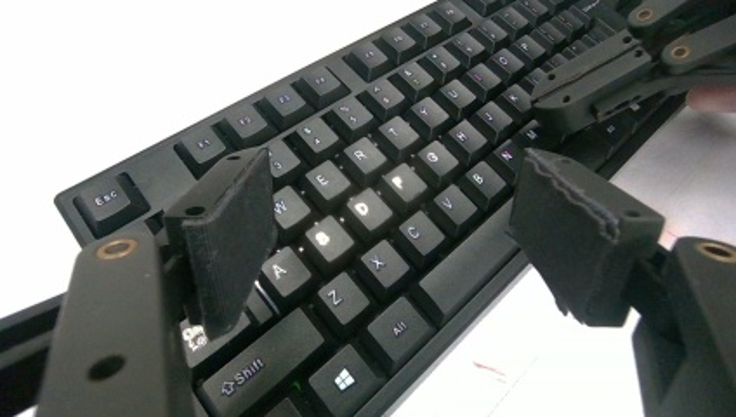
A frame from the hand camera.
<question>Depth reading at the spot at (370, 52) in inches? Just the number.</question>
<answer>6.9</answer>
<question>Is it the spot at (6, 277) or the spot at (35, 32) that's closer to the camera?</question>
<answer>spot at (6, 277)</answer>
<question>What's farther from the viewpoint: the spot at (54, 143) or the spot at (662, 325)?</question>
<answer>spot at (54, 143)</answer>
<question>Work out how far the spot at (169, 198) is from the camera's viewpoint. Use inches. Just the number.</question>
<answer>5.4</answer>
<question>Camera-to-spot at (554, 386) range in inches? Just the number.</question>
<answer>5.5</answer>
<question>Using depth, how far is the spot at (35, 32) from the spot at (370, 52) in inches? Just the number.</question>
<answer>6.4</answer>
